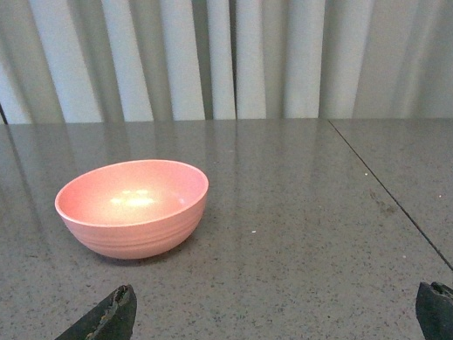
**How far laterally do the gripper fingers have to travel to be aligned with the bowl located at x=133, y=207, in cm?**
12.3cm to the left

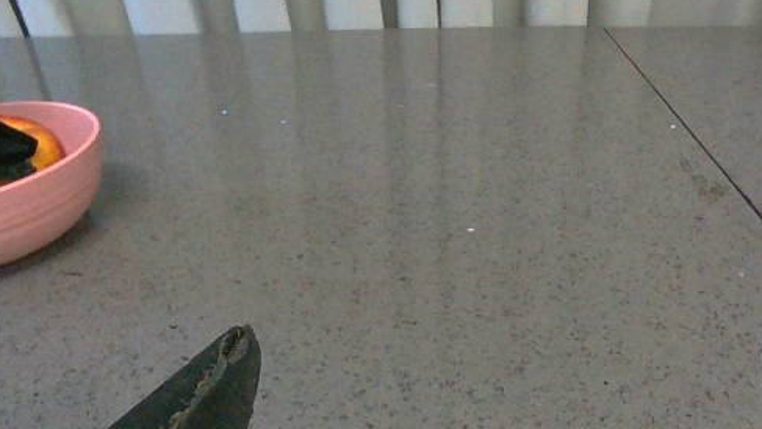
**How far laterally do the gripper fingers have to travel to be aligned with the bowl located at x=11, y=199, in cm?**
20.8cm to the left

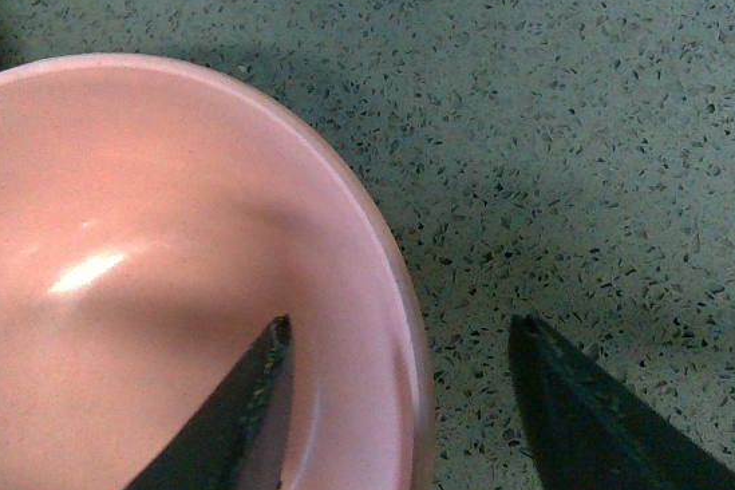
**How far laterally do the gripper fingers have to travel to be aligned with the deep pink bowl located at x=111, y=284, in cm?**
7.4cm to the left

